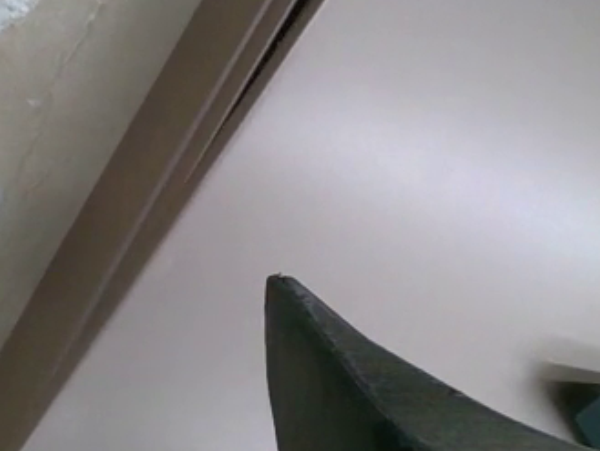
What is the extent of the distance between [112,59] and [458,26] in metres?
0.118

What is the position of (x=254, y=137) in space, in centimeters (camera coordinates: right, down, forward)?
(-1.4, -2.6, 23.3)

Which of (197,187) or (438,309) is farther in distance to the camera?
(438,309)

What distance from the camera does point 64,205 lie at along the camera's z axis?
0.935 feet

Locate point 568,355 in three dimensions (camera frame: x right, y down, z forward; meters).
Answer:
(0.089, 0.043, 0.294)

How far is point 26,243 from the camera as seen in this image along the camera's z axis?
0.283 metres

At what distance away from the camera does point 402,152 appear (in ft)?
0.829

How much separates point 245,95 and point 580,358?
152 millimetres

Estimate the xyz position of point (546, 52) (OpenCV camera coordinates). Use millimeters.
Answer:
(75, -55, 259)

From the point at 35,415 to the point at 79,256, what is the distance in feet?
0.191

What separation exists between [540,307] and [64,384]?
16.0 cm

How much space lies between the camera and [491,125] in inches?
10.24

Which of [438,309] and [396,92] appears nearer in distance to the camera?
[396,92]

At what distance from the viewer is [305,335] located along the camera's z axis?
4.47 inches

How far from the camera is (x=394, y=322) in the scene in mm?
269

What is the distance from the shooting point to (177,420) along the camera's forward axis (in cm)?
25.8

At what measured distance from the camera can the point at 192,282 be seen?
241 mm

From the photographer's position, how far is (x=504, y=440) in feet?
0.261

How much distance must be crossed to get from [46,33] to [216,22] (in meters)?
0.059

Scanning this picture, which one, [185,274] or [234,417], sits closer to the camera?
[185,274]
